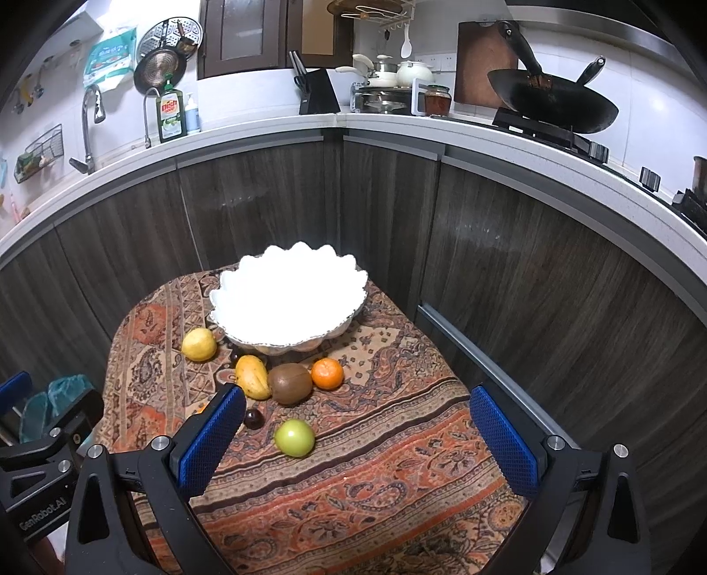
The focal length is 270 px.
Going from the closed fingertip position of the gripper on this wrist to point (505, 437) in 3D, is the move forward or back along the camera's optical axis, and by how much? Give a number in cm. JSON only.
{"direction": "back", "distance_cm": 5.5}

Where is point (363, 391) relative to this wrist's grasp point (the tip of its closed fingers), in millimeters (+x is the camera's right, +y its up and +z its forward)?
(7, -89, 251)

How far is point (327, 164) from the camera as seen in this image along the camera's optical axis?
2.324 ft

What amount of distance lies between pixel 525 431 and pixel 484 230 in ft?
1.304

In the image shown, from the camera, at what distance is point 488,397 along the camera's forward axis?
0.302ft

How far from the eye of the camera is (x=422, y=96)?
0.798 m

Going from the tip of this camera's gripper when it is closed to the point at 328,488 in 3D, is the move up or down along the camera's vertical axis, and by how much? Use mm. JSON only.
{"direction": "down", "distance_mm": 180}

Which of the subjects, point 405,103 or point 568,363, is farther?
point 405,103

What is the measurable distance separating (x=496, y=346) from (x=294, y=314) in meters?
0.385

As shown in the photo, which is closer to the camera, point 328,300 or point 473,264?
point 473,264

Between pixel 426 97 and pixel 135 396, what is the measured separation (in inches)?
48.49

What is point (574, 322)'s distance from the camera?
0.982 ft

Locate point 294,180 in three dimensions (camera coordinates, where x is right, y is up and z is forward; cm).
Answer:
(-17.5, 34.4, 68.9)

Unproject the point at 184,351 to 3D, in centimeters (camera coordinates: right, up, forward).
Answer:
(-28.9, -7.9, 38.2)

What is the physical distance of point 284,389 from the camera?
0.336 m

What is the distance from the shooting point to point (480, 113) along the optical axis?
765 mm

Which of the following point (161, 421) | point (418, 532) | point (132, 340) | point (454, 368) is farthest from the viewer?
point (454, 368)

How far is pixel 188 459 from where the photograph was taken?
6.1cm

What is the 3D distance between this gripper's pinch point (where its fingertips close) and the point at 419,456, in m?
0.222

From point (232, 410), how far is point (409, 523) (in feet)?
0.823

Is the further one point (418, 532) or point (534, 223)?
point (534, 223)

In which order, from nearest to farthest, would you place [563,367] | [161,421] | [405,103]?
[161,421], [563,367], [405,103]

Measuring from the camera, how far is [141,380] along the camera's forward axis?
355 mm

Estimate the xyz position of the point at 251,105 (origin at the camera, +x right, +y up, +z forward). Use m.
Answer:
(-0.457, 0.855, 0.877)

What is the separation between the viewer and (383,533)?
0.720 ft

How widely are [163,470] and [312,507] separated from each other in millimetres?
273

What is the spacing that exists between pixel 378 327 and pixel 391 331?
25 millimetres
